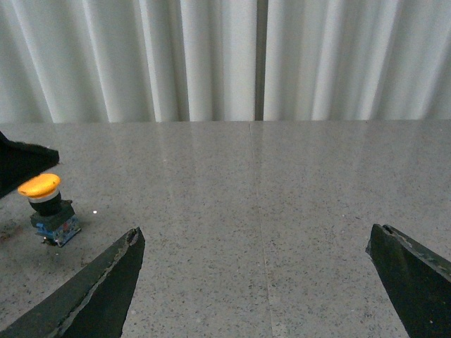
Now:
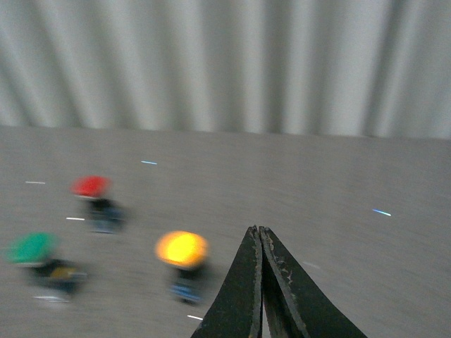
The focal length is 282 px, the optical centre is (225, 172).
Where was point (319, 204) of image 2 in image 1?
[204, 166]
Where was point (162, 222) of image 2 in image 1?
hidden
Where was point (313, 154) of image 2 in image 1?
[211, 132]
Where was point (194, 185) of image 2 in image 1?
[94, 158]
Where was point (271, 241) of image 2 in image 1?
on the gripper
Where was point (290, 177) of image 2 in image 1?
[185, 149]
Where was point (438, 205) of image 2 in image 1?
[302, 162]
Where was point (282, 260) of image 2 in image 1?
on the gripper
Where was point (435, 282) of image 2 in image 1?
[280, 210]
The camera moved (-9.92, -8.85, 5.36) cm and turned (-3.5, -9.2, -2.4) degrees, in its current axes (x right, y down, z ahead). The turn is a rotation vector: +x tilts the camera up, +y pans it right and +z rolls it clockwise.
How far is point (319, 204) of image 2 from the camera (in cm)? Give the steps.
In image 1: (204, 166)
Lens distortion: small
Corrected for the turn = (204, 166) rotated by (3.5, 9.2, 2.4) degrees = (250, 149)
Parallax in x = 250 - 319 = -69 px
Pixels from centre = 250 - 225 = 25 px
Depth = (focal length * move right - pixels from centre * move ahead) / parallax = (282 * (-9.92) - 25 * 5.36) / (-69) = (-2797.44 - 134) / (-69) = -2931.44 / (-69) = 42.5 cm
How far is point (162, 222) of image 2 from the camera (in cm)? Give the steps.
In image 1: hidden, so can't triangulate
Depth by eye: about 41.0 cm
